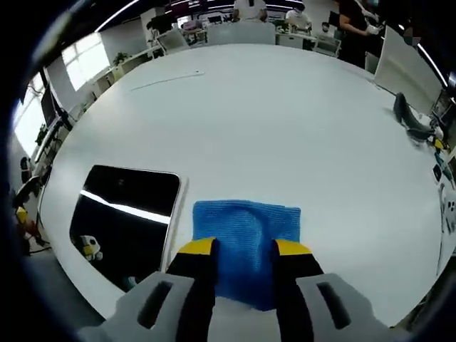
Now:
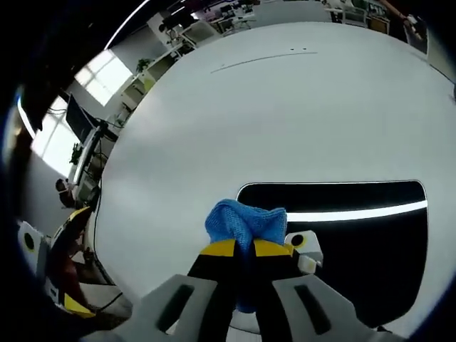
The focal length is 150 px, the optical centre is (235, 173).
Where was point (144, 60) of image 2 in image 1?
[123, 54]
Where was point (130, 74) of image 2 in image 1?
[107, 65]
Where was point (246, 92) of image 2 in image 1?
[130, 110]
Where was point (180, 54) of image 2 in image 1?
[154, 56]
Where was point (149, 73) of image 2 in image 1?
[122, 68]
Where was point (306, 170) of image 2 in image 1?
[116, 159]
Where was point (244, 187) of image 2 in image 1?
[94, 166]
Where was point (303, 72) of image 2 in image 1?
[171, 92]
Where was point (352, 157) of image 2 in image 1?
[139, 153]
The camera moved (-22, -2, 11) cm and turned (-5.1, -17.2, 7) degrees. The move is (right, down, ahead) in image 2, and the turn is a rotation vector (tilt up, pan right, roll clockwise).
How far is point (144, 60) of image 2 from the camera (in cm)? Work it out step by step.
Same point in image 1: (123, 54)
Lens distortion: too large to triangulate
Depth by eye ≈ 252.9 cm
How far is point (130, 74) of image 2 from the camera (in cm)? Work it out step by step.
Same point in image 1: (107, 65)
Lens distortion: too large to triangulate
Depth by eye ≈ 304.1 cm
